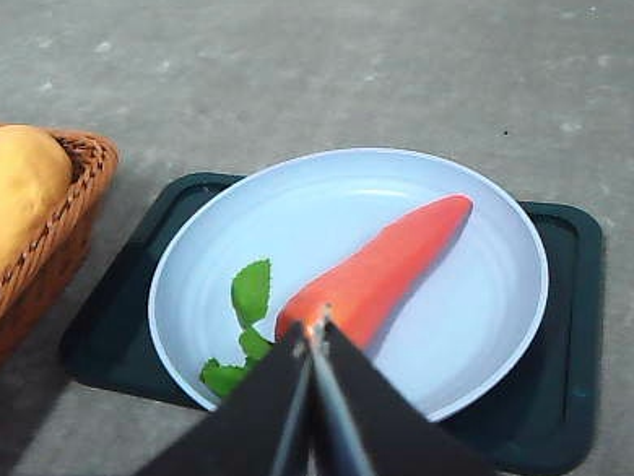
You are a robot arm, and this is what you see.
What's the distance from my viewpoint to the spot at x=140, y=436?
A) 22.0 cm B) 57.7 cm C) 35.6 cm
C) 35.6 cm

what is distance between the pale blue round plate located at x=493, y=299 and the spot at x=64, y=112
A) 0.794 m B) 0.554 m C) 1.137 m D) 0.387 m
D) 0.387 m

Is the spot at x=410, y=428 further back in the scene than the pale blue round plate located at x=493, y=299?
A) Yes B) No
B) No

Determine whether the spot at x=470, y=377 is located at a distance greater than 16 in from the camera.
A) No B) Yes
A) No

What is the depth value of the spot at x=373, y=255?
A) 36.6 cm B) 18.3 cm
A) 36.6 cm

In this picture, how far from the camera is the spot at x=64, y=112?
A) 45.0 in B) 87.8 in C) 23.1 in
C) 23.1 in

